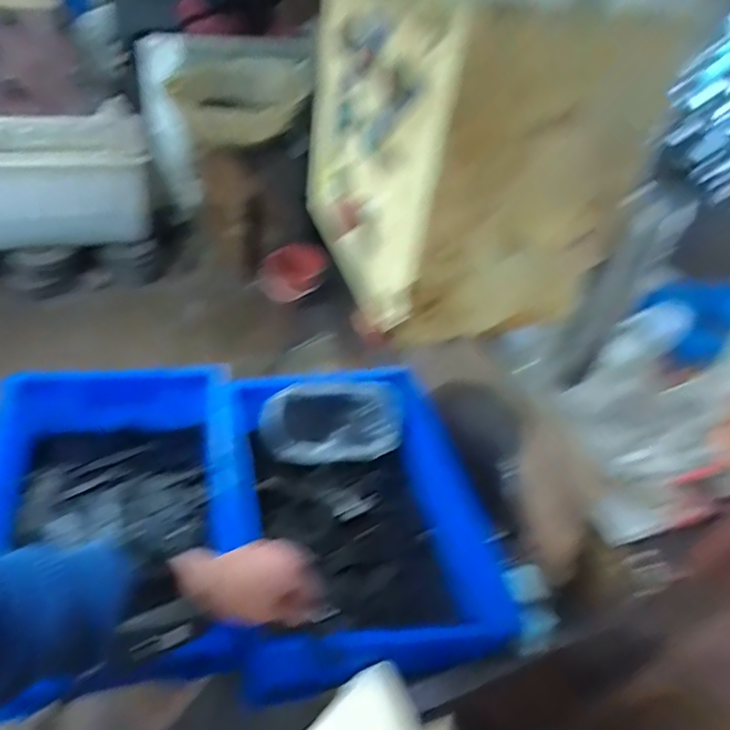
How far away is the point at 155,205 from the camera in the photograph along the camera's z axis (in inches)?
86.89

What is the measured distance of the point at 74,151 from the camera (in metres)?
2.04

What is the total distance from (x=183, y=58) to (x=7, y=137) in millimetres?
765

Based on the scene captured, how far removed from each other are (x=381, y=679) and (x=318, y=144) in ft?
1.86

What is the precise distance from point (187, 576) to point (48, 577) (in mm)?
120

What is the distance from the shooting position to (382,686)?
55.1 cm

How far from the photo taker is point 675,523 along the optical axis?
54.6cm

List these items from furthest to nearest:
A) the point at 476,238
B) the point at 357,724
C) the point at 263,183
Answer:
the point at 263,183 > the point at 357,724 > the point at 476,238

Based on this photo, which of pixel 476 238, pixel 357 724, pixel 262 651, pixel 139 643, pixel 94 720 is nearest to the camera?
pixel 139 643

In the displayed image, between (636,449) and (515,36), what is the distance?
414mm

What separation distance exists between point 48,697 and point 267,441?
38.6 cm

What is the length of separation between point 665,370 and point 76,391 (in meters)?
0.79

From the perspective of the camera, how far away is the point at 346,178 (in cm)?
57.2

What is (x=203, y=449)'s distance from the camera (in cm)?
83.0

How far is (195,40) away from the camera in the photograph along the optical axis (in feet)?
7.16

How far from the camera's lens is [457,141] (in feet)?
1.31

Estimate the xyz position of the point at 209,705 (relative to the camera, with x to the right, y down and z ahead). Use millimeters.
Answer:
(-286, 622, 1037)

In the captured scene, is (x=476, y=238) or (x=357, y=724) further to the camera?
(x=357, y=724)

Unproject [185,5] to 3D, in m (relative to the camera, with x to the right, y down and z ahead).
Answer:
(-0.797, -1.600, 2.352)

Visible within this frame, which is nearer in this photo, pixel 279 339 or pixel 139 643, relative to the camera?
pixel 139 643

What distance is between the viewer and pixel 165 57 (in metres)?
2.23

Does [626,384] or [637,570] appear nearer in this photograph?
[637,570]

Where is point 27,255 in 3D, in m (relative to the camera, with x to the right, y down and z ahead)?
(-1.260, -0.408, 1.996)
